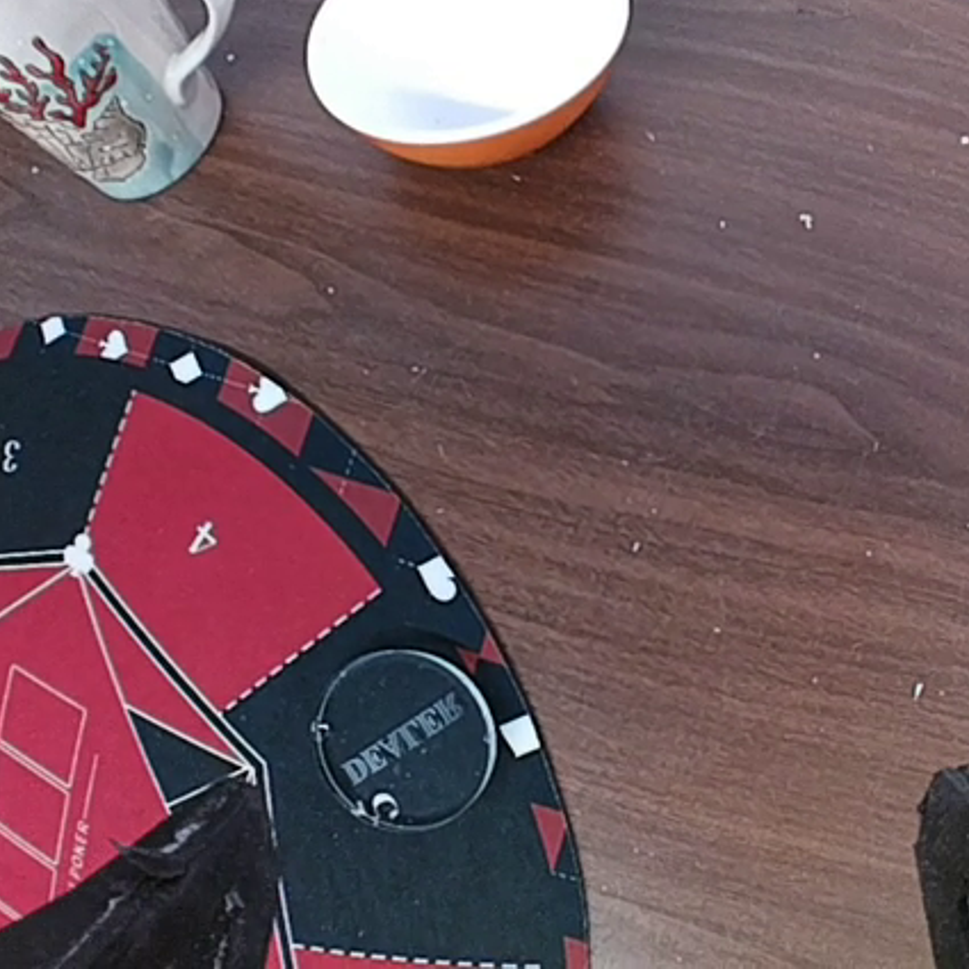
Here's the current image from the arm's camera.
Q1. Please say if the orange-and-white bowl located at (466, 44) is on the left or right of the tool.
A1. Left, as far as I can tell.

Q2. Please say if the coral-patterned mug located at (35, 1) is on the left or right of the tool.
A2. Left, as far as I can tell.

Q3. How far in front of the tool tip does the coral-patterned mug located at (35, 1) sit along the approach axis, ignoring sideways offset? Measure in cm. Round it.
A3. About 16 centimetres.

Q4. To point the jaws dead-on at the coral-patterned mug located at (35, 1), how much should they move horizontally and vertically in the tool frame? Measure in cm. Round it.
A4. The in-plane displacement from the gripper axis to the coral-patterned mug located at (35, 1) amounts to 18 centimetres left and 14 centimetres up.

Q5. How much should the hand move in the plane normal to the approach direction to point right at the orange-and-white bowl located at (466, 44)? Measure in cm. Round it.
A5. Move the gripper 5 centimetres left and 11 centimetres up.

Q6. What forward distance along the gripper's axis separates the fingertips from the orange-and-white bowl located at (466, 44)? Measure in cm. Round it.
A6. Around 26 centimetres to go.

